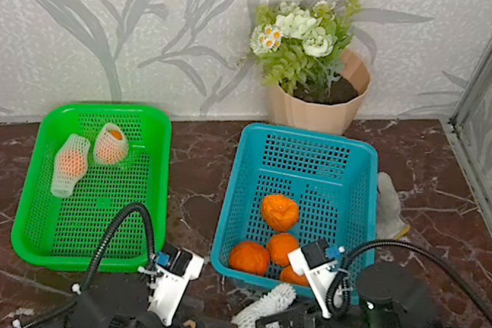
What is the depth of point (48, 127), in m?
1.091
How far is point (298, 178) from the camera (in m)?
1.106
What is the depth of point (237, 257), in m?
0.937
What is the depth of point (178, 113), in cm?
125.9
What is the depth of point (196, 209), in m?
1.089
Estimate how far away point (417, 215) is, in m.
1.070
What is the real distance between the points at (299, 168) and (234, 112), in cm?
23.6
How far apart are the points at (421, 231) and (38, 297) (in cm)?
73.7
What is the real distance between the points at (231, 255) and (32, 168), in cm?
40.9
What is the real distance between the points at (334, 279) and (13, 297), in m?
0.584
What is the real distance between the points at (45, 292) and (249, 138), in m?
0.489
